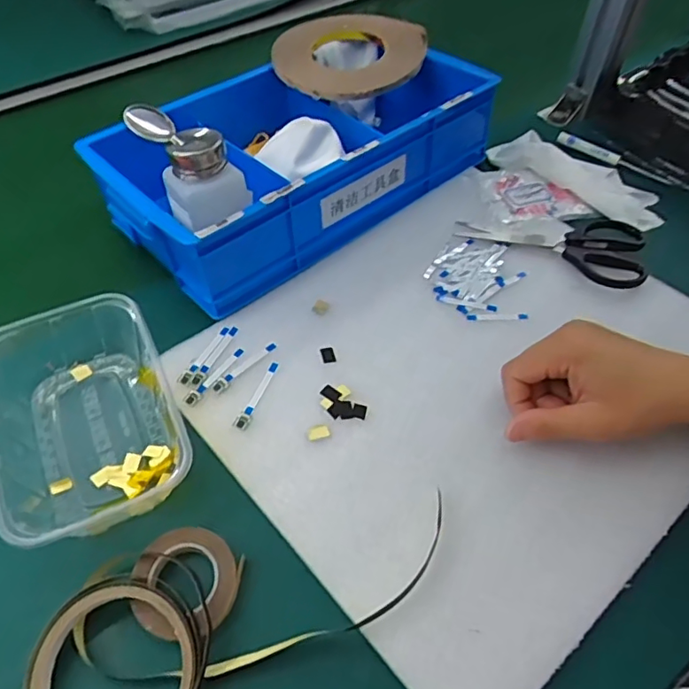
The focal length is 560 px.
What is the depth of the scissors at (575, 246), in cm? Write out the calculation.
Edge pixels: (457, 222), (643, 283)
True span across the line of sight ≈ 17.2 cm
Span in the image = √((643 - 457)² + (283 - 222)²) = 196 px
Depth = focal length × true span / span in the image = 560 × 17.2 / 196 = 49.1 cm
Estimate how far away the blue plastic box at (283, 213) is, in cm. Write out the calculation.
Edge pixels: (131, 240), (478, 67)
True span across the line of sight ≈ 36.1 cm
Span in the image = √((478 - 131)² + (240 - 67)²) = 388 px
Depth = focal length × true span / span in the image = 560 × 36.1 / 388 = 52.1 cm
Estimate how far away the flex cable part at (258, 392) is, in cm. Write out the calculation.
Edge pixels: (278, 363), (238, 428)
True span across the line of sight ≈ 5.6 cm
Span in the image = √((278 - 238)² + (428 - 363)²) = 76 px
Depth = focal length × true span / span in the image = 560 × 5.6 / 76 = 41.3 cm
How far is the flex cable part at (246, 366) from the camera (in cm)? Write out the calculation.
Edge pixels: (214, 391), (274, 343)
True span across the line of sight ≈ 5.9 cm
Span in the image = √((274 - 214)² + (391 - 343)²) = 77 px
Depth = focal length × true span / span in the image = 560 × 5.9 / 77 = 42.9 cm
